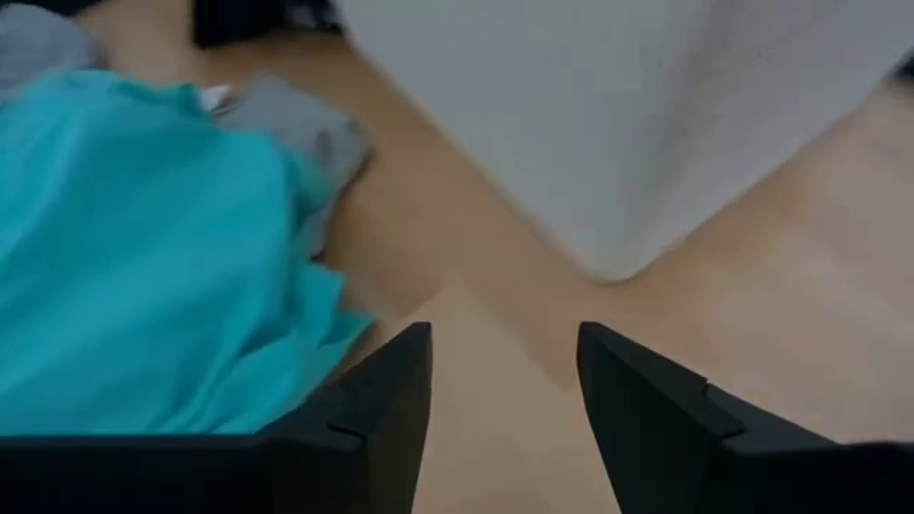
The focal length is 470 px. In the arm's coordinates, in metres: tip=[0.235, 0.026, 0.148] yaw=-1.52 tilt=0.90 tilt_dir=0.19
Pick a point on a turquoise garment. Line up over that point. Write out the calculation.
Turquoise garment: at (143, 244)
Where the gripper would land: (529, 445)
Error right in the picture ≈ -0.206 m
Error up in the picture ≈ 0.097 m
Picture right, in the arm's axes = (cos(yaw), sin(yaw)) = (cos(-1.52), sin(-1.52)) = (0.051, -0.999)
Picture up, in the arm's axes = (-sin(yaw), cos(yaw)) = (0.999, 0.051)
Move = error right · picture right + error up · picture up = -0.206 · (0.051, -0.999) + 0.097 · (0.999, 0.051) = (0.086, 0.211) m
Target = tip + move = (0.235, 0.026) + (0.086, 0.211) = (0.321, 0.237) m
Length of the move = √(0.086² + 0.211²) = 0.228 m
Lined up before the move (within 0.02 m)? 0.228 ≥ 0.02, so no
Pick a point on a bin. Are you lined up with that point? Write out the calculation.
Bin: at (600, 129)
Where the gripper would land: (529, 445)
Error right in the picture ≈ 0.040 m
Error up in the picture ≈ 0.103 m
Picture right, in the arm's axes = (cos(yaw), sin(yaw)) = (cos(-1.52), sin(-1.52)) = (0.051, -0.999)
Picture up, in the arm's axes = (-sin(yaw), cos(yaw)) = (0.999, 0.051)
Move = error right · picture right + error up · picture up = 0.040 · (0.051, -0.999) + 0.103 · (0.999, 0.051) = (0.105, -0.035) m
Target = tip + move = (0.235, 0.026) + (0.105, -0.035) = (0.340, -0.009) m
Length of the move = √(0.105² + (-0.035)²) = 0.111 m
Lined up (within 0.02 m)? 0.111 ≥ 0.02, so no
